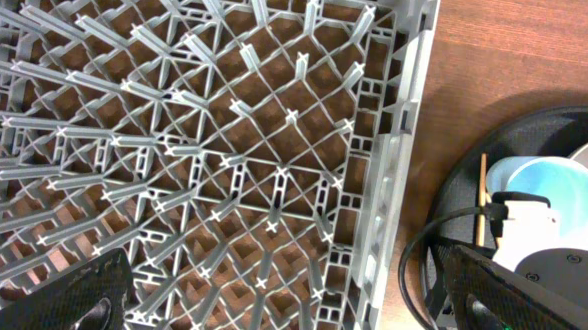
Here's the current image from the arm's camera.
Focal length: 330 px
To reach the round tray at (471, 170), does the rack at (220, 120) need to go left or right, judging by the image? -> right
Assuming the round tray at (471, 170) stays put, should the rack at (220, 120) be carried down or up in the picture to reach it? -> down
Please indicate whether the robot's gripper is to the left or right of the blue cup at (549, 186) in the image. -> left
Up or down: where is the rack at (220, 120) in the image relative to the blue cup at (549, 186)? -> up
